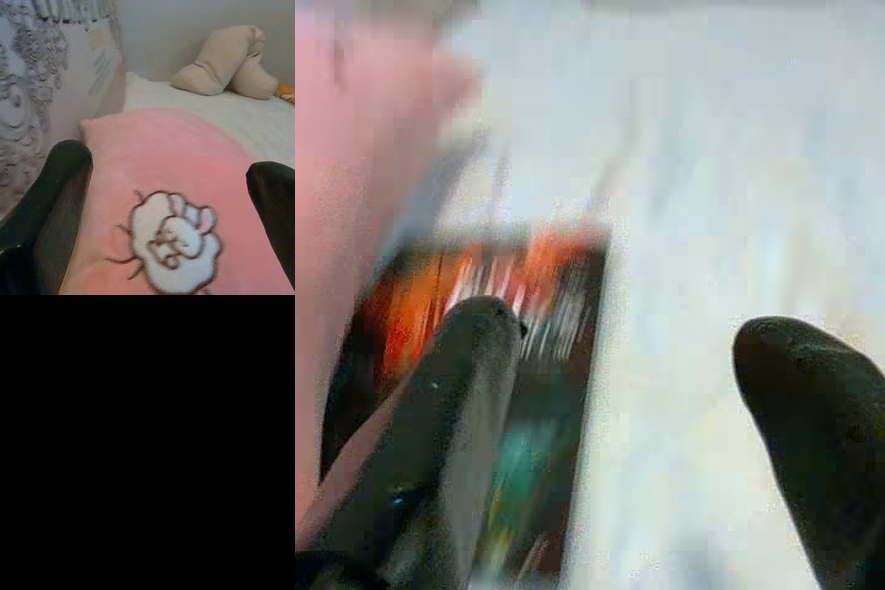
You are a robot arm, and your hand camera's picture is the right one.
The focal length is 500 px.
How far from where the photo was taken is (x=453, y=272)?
0.30 metres

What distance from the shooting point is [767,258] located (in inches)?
12.09

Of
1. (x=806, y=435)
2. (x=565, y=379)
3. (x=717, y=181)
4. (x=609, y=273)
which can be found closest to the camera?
(x=806, y=435)

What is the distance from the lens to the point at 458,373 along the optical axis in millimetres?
71

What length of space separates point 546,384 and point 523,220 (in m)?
0.14

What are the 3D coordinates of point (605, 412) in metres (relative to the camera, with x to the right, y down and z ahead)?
(0.007, 0.054, 0.230)

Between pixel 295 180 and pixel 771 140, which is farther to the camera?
pixel 771 140

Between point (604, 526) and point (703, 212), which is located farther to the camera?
point (703, 212)

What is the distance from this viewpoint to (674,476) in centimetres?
20.8

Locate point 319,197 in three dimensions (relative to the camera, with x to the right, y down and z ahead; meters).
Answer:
(-0.111, -0.040, 0.204)

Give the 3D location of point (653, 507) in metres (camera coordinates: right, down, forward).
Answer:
(0.025, 0.085, 0.198)

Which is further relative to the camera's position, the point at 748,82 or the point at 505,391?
the point at 748,82

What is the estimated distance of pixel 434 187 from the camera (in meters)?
0.38

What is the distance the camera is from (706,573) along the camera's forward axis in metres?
0.18

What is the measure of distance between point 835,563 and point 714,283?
229mm

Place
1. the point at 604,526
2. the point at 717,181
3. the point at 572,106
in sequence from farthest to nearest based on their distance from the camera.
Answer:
1. the point at 572,106
2. the point at 717,181
3. the point at 604,526

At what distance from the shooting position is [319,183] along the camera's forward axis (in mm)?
207

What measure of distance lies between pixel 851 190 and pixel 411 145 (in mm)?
305

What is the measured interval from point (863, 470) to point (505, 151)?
15.64 inches

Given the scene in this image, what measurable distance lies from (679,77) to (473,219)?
1.037 feet

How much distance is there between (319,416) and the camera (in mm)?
172

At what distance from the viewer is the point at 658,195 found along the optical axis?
0.36 metres

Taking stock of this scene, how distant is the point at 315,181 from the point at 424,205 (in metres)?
0.15
